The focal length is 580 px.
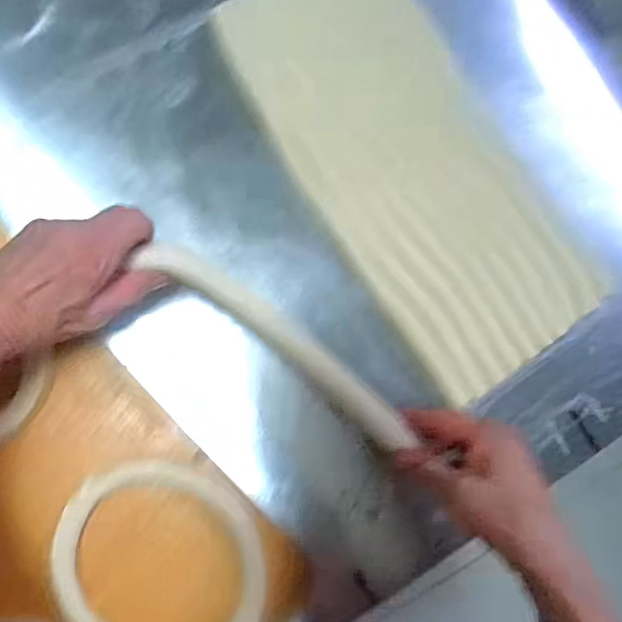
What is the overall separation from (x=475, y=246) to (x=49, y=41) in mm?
401

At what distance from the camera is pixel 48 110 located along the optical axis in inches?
18.75

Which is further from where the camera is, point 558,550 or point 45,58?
point 45,58

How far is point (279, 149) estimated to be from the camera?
50.9 centimetres

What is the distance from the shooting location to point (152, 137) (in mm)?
494

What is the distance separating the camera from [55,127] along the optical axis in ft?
1.563

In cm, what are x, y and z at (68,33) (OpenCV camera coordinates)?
(-20.6, -23.5, 48.7)

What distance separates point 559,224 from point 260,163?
0.264 metres

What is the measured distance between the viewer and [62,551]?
41.5 cm

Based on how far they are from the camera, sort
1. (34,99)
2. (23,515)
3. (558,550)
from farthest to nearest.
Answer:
1. (34,99)
2. (23,515)
3. (558,550)

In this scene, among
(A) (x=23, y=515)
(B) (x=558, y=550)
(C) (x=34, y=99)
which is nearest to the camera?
(B) (x=558, y=550)

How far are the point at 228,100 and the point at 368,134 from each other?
12.5cm

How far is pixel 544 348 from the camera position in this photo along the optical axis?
1.670ft

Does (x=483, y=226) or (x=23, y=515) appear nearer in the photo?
(x=23, y=515)

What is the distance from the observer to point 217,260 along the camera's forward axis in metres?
0.491

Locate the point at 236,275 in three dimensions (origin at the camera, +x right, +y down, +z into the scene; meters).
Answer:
(-0.064, -0.030, 0.492)

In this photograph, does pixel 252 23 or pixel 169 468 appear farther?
pixel 252 23

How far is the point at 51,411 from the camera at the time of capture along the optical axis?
429mm

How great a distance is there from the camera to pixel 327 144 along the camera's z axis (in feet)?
1.679

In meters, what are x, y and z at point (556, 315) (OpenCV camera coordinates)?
(0.206, 0.005, 0.513)

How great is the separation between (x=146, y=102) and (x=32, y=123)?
0.096m

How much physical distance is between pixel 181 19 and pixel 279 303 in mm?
260

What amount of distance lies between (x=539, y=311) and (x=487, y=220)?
0.295ft
